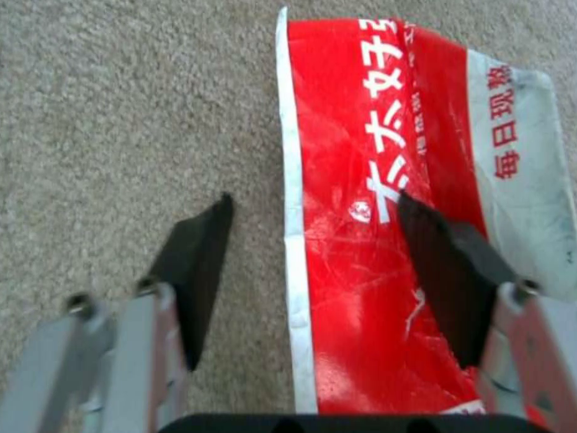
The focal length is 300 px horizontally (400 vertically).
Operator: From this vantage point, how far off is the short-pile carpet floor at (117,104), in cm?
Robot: 12.2 cm
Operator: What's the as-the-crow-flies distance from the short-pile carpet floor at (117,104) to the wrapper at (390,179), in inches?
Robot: 4.5 in
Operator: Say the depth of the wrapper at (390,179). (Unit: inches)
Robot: 5.0 in
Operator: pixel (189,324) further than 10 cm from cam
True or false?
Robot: false
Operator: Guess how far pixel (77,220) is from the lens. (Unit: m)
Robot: 0.107 m
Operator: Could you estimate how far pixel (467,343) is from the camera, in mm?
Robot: 87 mm
